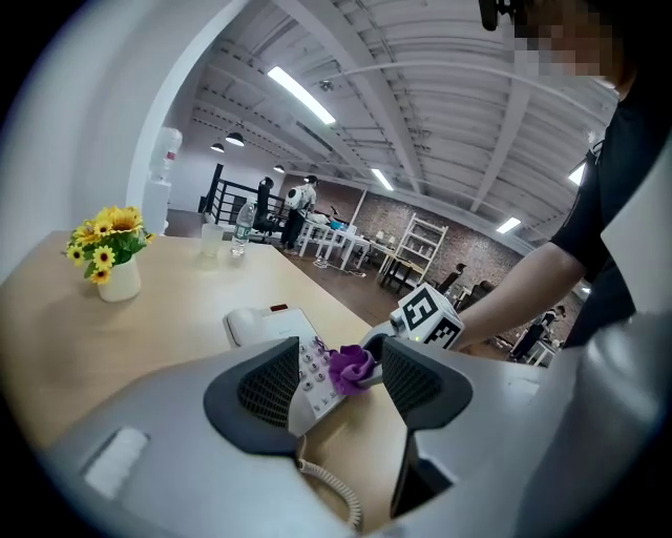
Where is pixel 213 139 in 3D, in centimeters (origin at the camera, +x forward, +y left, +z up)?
(349.6, 400.4, 409.6)

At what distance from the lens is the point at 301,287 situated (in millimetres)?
564

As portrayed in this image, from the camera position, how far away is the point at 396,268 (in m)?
3.735

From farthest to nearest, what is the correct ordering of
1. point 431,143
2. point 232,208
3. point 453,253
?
point 453,253
point 232,208
point 431,143

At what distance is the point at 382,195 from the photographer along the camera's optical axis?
5.029 metres

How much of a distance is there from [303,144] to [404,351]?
5619mm

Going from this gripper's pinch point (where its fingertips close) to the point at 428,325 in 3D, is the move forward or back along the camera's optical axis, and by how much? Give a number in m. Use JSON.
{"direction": "forward", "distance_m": 0.071}

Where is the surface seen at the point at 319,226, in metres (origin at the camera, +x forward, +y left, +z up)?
(3.381, 0.391, 0.860)

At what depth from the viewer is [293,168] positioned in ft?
17.834

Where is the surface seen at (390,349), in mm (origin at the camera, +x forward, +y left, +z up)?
(83, -30, -48)

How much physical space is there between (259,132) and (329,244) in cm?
424.9

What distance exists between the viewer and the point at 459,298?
3.706 metres

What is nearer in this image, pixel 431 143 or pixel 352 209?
pixel 431 143

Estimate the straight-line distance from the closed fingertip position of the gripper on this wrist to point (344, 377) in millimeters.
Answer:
169

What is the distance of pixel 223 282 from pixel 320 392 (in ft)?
1.267

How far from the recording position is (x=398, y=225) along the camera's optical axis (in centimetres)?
480.7

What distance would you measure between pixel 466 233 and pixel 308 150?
544.2 cm

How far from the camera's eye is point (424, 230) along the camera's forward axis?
446.1cm

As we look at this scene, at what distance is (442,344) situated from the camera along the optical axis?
0.183 meters

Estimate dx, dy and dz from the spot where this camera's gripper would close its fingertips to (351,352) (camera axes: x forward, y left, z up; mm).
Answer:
(145, -16, -98)

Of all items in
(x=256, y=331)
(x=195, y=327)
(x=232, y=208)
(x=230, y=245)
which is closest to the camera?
(x=256, y=331)

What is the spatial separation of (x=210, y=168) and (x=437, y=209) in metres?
7.351

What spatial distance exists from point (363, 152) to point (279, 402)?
4.878 m

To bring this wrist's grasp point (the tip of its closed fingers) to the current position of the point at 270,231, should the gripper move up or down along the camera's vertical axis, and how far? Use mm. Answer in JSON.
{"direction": "up", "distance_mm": 668}

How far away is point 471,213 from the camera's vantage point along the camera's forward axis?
3474mm

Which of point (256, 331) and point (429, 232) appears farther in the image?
point (429, 232)

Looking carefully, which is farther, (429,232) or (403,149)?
(429,232)
